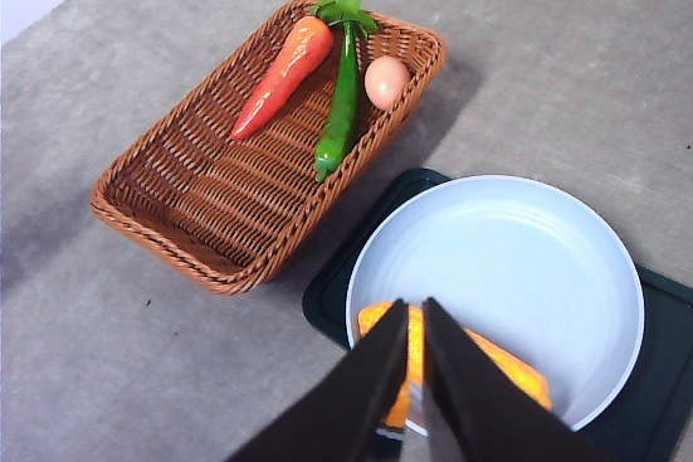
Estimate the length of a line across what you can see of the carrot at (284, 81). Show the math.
Real span ≈ 12.9 cm
Endpoints: (250, 135), (323, 21)
Apparent span = √((323 - 250)² + (135 - 21)²) = 135 px
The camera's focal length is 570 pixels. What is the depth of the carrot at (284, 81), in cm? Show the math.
Depth = focal length · real span / apparent span = 570 · 12.9 / 135 = 54.5 cm
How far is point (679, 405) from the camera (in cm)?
35.1
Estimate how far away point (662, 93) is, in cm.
51.0
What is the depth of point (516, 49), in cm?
57.7
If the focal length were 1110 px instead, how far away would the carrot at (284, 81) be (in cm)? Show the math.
Depth = focal length · real span / apparent span = 1110 · 12.9 / 135 = 106.1 cm
